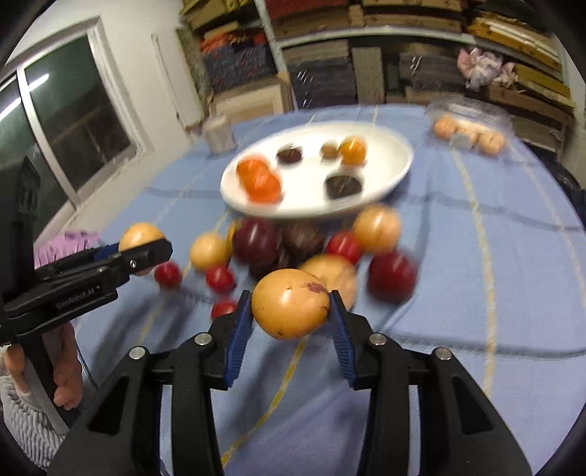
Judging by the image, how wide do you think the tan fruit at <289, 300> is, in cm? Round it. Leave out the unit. 4
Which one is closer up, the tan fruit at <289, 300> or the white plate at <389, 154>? tan fruit
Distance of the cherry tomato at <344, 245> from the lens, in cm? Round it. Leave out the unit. 17
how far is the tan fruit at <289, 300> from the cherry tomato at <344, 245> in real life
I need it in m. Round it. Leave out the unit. 0.08
